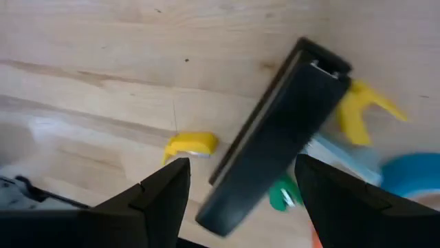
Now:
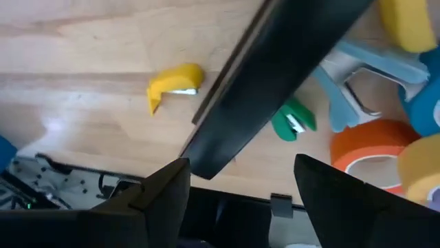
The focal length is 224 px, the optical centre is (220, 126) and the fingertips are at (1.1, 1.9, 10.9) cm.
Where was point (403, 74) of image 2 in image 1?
[363, 173]
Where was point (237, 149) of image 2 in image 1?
[245, 212]
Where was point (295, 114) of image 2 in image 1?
[287, 188]
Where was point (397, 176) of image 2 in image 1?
out of view
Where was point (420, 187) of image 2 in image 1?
out of view
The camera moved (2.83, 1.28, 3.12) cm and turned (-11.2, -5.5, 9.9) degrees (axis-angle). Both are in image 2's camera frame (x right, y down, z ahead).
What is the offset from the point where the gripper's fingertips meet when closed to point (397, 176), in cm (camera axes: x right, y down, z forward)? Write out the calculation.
Match in image 1: out of view, so can't triangulate
Depth by eye ~ 16.1 cm
Right of the camera ~ 12.9 cm
Down from the camera ~ 3.7 cm
From the fingertips = (right, down, depth) - fingertips = (12.9, 3.7, 16.1) - (1.1, 1.9, 10.9) = (11.8, 1.8, 5.2) cm
Would the fingertips close on that exact spot? no
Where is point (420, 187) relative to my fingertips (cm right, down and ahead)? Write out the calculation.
Match in image 1: out of view, so can't triangulate
Depth by eye ~ 12.5 cm
Right of the camera ~ 11.3 cm
Down from the camera ~ 3.5 cm
From the fingertips = (right, down, depth) - fingertips = (11.3, 3.5, 12.5) - (1.1, 1.9, 10.9) = (10.2, 1.6, 1.6) cm
Would the fingertips close on that exact spot? no
